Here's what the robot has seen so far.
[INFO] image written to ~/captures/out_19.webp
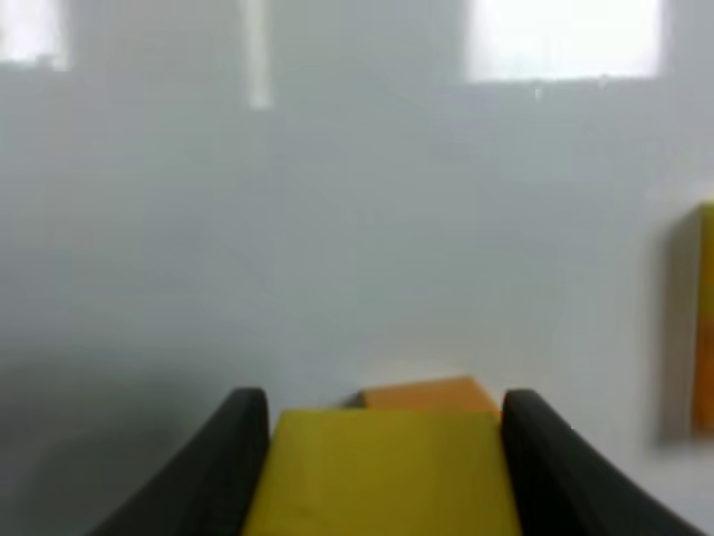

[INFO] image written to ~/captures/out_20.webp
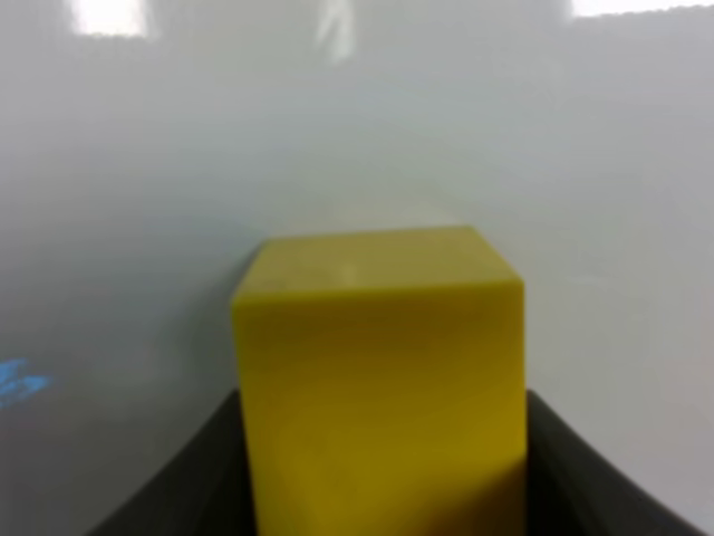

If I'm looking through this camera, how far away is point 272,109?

Point 272,109 sits about 5.6 in away.

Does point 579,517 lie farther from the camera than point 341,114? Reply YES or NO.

NO.

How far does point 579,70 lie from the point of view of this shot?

Around 5.6 in.

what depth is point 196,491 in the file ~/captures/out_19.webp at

Looks like 3.4 in.

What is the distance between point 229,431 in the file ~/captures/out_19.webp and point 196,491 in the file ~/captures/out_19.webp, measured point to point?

Somewhere around 0.6 in.

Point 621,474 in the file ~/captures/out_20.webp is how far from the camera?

The depth is 4.0 in.

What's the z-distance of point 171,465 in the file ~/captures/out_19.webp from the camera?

Estimated at 3.7 in.

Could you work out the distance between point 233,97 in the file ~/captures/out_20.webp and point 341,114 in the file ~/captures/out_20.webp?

Estimated: 0.9 in.

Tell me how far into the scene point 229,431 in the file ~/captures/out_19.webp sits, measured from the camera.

The depth is 4.0 in.

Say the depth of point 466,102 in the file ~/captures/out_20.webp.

It's 5.6 in away.

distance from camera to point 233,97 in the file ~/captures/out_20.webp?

It's about 5.5 in away.

